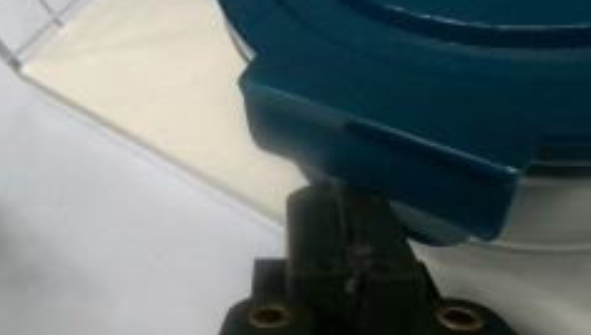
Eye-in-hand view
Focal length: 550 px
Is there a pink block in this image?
No

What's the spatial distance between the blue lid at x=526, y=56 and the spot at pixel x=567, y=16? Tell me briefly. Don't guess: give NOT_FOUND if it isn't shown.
Close to 0.3 inches.

